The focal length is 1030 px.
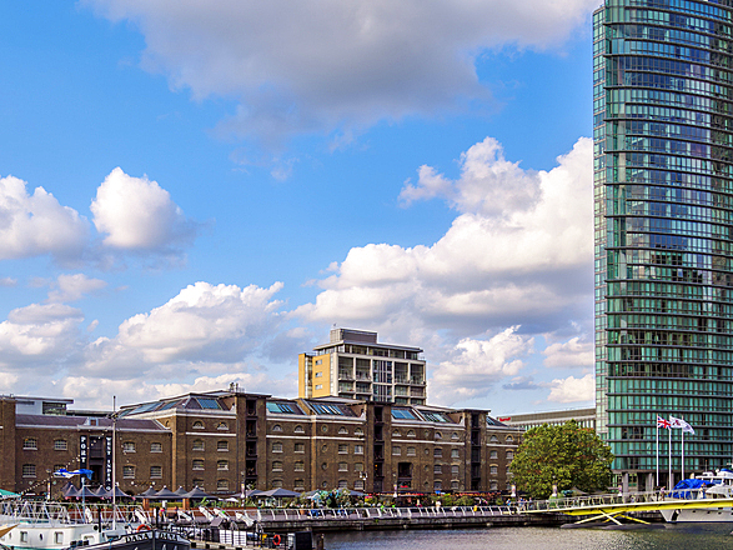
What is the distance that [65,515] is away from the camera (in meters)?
68.0

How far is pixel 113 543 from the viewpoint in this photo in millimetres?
58479

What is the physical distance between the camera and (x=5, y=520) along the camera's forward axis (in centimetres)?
6981

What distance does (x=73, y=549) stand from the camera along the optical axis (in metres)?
60.0
